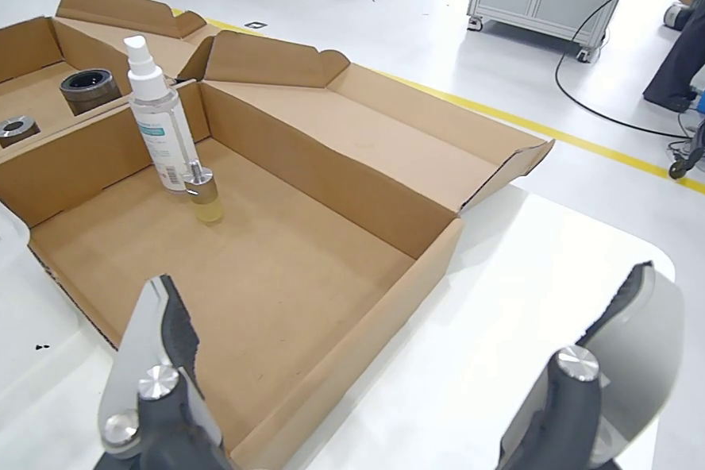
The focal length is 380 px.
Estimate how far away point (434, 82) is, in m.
2.049
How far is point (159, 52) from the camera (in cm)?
49.6
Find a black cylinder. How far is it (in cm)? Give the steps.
Location: (85, 90)
Edges: (65, 98), (113, 78)
Size in pixels = sqrt((113 - 65)^2 + (98 - 78)^2) = 52 px
Physical size: about 4.8 cm
Distance = focal length * physical size / size in pixels = 380 * 4.8 / 52 = 35.1 cm
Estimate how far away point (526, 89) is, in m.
2.082
